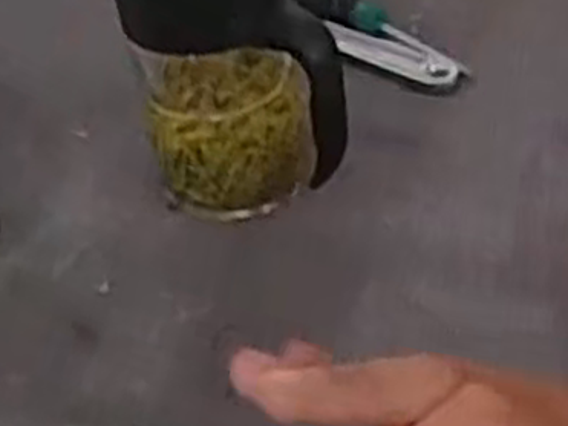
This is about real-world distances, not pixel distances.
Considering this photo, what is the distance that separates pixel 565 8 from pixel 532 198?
0.20 metres

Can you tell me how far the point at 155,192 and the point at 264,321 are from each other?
113 mm

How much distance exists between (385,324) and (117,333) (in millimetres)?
127

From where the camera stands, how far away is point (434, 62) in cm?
69.5

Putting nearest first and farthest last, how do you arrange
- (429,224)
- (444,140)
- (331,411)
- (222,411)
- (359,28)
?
(331,411), (222,411), (429,224), (444,140), (359,28)

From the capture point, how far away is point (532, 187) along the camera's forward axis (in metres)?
0.63

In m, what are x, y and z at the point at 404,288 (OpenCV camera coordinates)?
(0.058, 0.036, 0.548)

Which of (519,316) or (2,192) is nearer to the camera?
(519,316)

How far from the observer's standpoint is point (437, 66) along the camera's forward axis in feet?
2.27

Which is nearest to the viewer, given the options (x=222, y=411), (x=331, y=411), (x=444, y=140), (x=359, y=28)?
(x=331, y=411)

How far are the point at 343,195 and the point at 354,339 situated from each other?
0.10m

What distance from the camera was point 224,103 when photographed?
2.005 ft

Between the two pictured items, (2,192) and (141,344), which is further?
(2,192)

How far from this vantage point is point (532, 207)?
0.62m

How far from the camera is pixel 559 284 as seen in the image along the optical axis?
1.830ft

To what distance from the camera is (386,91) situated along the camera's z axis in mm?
689

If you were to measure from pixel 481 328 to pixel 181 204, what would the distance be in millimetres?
176

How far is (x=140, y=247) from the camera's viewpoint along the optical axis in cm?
58.5

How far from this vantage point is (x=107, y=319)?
561 millimetres

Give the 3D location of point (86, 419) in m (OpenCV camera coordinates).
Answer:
(-0.088, 0.093, 0.532)

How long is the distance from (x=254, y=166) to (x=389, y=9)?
194mm

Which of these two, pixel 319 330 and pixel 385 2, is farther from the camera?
pixel 385 2

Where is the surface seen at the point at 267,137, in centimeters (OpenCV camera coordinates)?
(-0.8, -3.9, 59.5)
